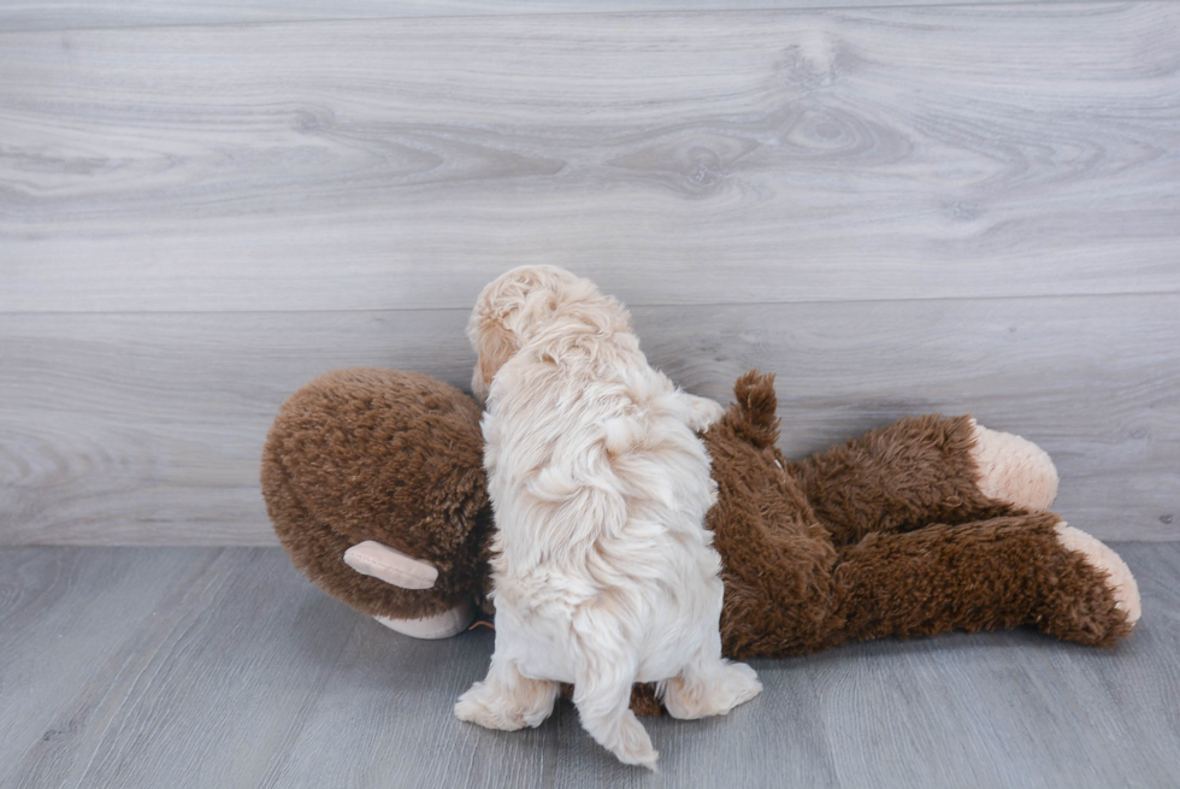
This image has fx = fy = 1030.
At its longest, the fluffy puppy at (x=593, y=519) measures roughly 11 in.
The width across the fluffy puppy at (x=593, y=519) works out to 5 in.
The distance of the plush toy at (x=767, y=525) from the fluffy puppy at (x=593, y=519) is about 6 in.
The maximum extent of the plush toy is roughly 22 in.
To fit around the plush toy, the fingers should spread 9 in.
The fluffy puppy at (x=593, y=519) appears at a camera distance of 22 in.
